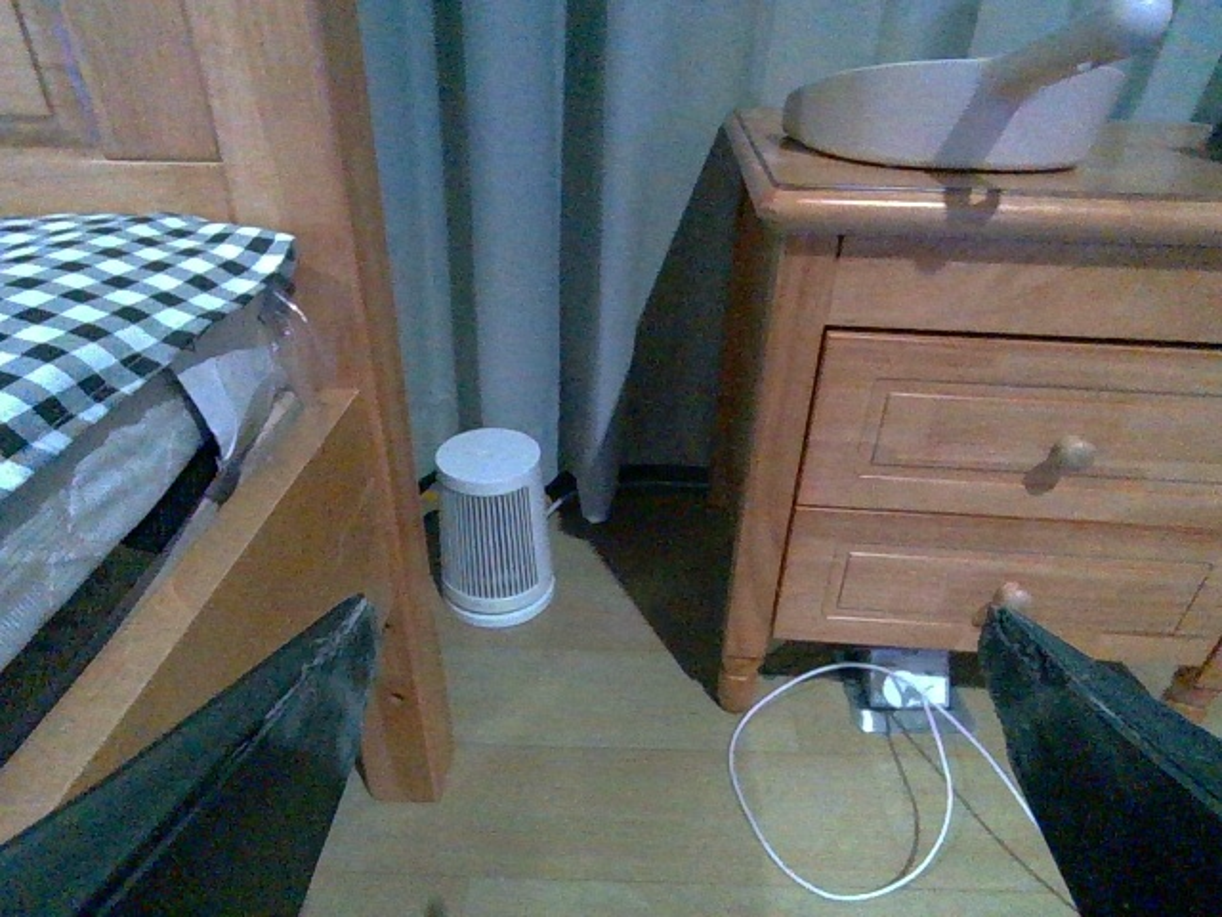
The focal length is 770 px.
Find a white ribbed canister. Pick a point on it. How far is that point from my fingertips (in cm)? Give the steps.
Where the fingertips would meet: pixel (677, 630), depth ≈ 10.2 cm
White ribbed canister: pixel (493, 524), depth ≈ 82.2 cm
Forward = object depth − fingertip depth = 82.2 − 10.2 = 72.0 cm
Right of the fingertips ≈ -13.5 cm
Down from the fingertips ≈ 3.8 cm
Distance = √(forward² + right² + down²) = √(72.0² + (-13.5)² + 3.8²) = 73.4 cm
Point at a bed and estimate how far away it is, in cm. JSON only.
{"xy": [117, 308], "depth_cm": 29.7}
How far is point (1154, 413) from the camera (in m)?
0.534
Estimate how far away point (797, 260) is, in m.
0.500
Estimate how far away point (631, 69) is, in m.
0.743
